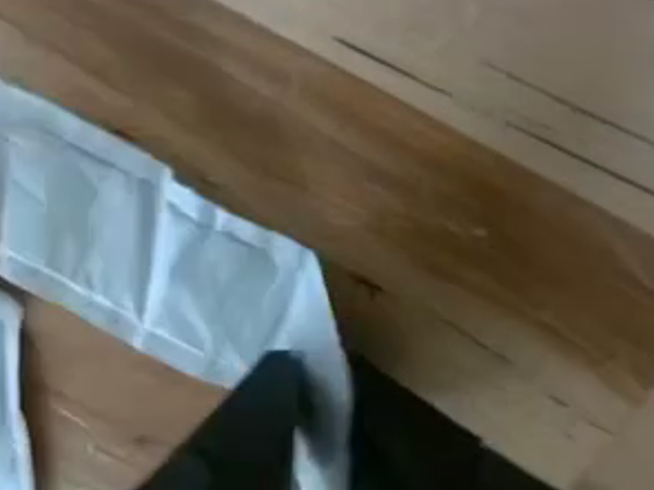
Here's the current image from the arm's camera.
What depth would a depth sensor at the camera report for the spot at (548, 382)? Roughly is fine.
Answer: 10 cm
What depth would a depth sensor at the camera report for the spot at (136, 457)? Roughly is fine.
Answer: 12 cm
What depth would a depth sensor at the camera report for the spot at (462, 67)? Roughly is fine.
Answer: 9 cm
